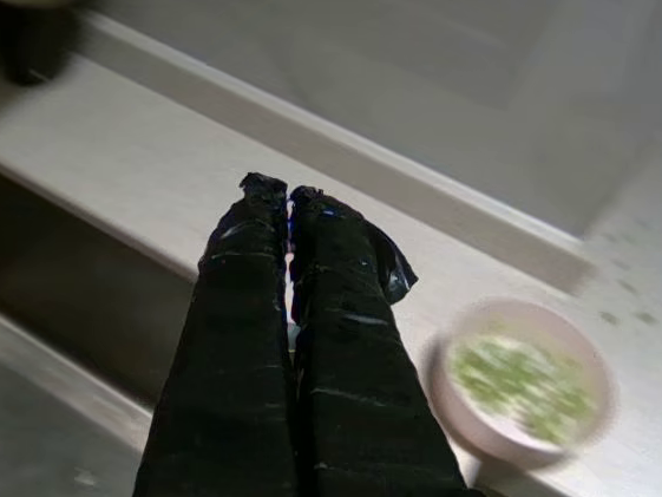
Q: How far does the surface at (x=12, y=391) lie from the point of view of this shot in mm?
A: 696mm
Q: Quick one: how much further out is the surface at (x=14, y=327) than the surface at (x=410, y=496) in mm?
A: 655mm
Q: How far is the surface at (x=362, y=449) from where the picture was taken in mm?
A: 82mm
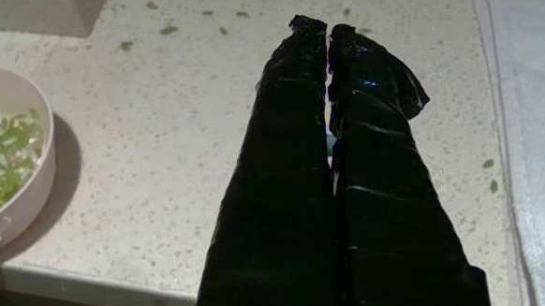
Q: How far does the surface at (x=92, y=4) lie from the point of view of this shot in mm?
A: 438mm
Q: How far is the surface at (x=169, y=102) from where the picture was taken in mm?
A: 400mm
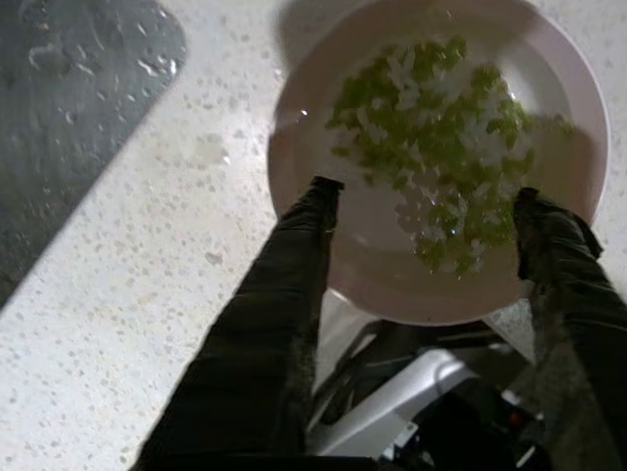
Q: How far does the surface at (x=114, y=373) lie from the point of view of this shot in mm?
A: 267mm
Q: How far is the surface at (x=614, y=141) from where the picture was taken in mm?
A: 208mm
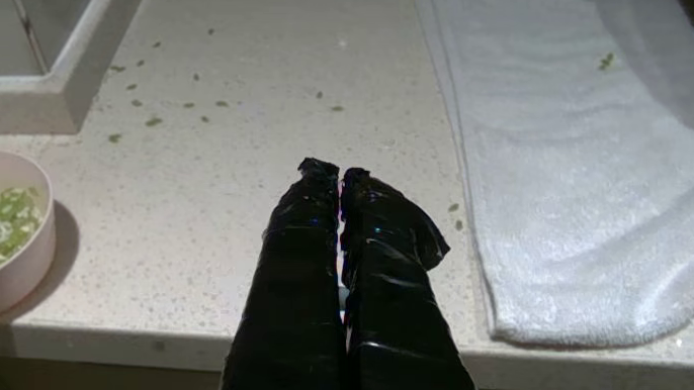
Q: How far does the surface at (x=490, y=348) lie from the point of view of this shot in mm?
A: 361mm
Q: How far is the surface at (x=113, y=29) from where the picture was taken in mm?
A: 573mm
